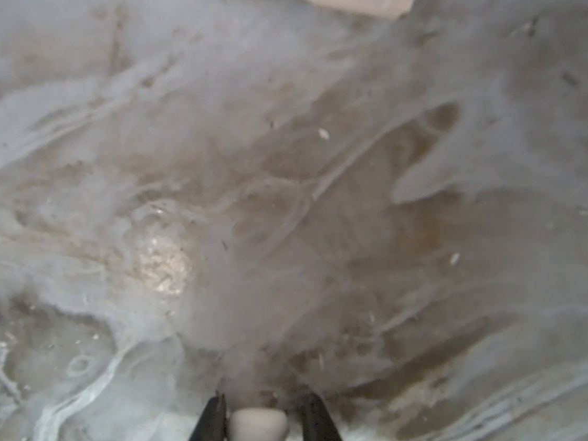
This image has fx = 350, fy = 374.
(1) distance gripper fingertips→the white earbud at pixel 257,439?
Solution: 5 millimetres away.
